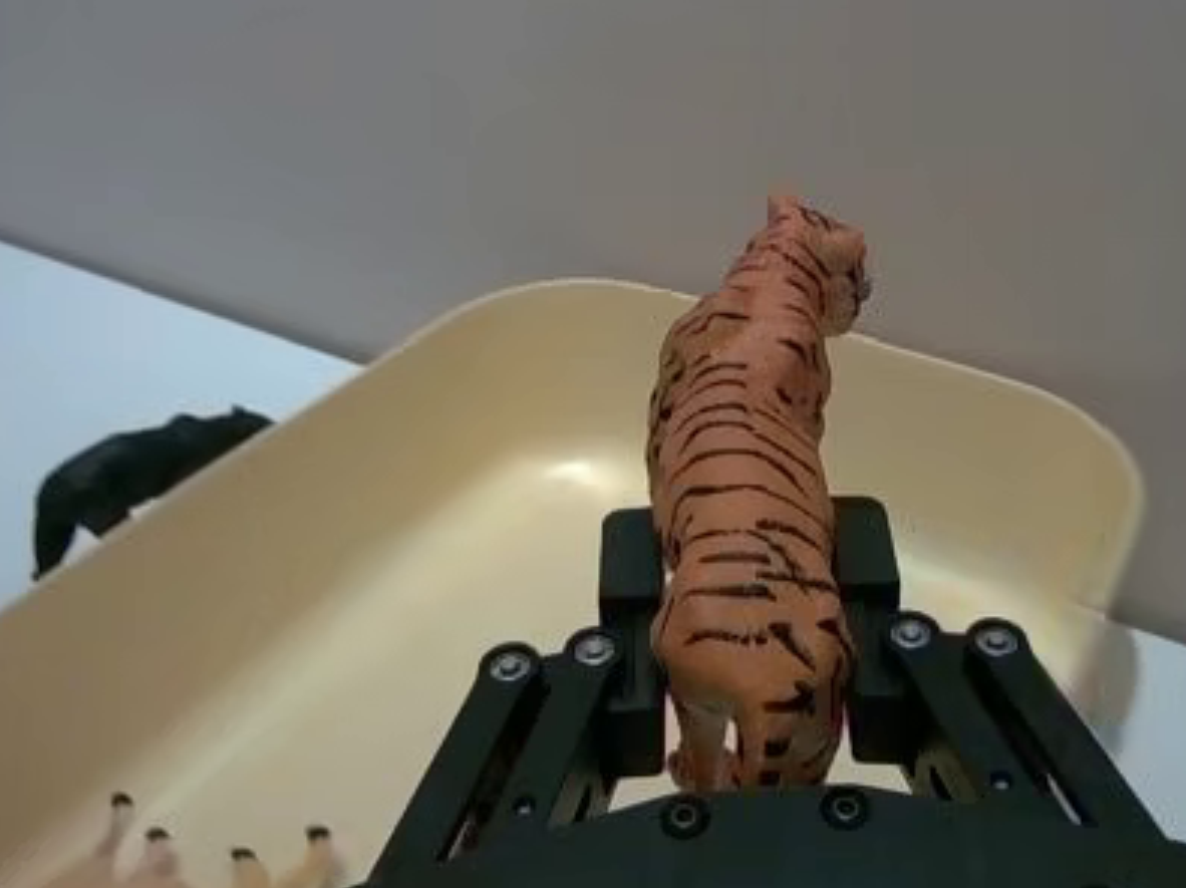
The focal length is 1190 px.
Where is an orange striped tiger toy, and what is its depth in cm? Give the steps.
Pixel: (751, 462)
Edge pixels: (647, 490), (828, 499)
Size in the image = sqrt((828 - 647)**2 + (499 - 490)**2) = 181 px
Real size ~ 2.5 cm
Distance from the camera = focal length * real size / size in the image = 1190 * 2.5 / 181 = 16.4 cm
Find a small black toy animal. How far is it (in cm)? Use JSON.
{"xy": [136, 468], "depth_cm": 42.4}
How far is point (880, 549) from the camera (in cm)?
16.3
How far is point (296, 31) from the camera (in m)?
0.475
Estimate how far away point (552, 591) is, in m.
0.416
